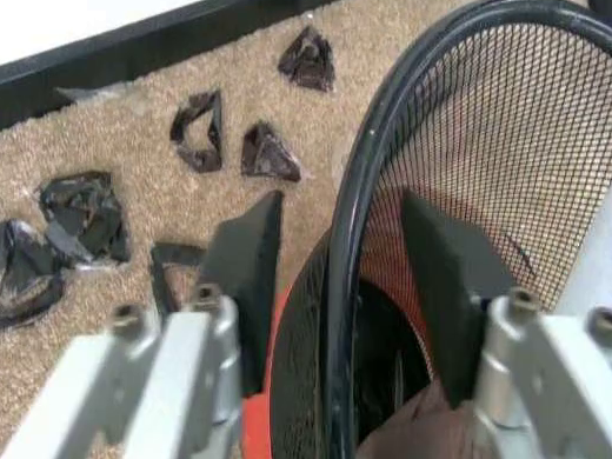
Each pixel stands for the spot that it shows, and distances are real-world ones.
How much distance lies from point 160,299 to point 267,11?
242 mm

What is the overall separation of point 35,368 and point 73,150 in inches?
5.37

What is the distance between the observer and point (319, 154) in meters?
0.408

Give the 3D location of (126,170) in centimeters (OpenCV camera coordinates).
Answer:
(-16.0, -4.0, 34.1)

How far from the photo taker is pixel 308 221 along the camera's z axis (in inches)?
15.23

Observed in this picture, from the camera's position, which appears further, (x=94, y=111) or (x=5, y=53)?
(x=94, y=111)

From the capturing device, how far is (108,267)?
319 mm

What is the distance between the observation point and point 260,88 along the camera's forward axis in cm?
40.0

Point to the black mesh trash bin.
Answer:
(489, 90)

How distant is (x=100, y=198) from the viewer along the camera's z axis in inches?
12.87

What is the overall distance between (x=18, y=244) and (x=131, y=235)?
3.22 inches

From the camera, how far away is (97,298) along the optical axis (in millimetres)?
313

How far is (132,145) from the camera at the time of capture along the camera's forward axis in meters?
0.347

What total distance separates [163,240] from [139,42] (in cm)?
13.1

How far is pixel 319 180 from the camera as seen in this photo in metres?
0.401

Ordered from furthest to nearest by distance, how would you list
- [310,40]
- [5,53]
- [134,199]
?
[310,40], [134,199], [5,53]

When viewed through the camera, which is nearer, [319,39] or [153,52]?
[153,52]

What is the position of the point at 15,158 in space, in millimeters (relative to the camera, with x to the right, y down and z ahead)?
(-239, -44, 315)
